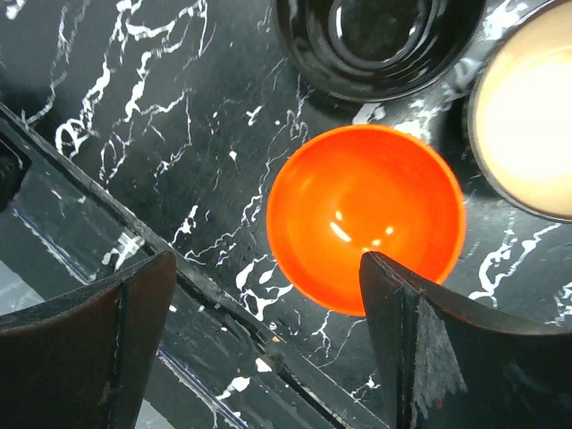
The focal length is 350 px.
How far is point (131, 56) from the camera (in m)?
0.281
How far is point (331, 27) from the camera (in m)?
0.233
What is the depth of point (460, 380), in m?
0.069
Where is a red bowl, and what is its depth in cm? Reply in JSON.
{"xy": [364, 188], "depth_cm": 22.9}
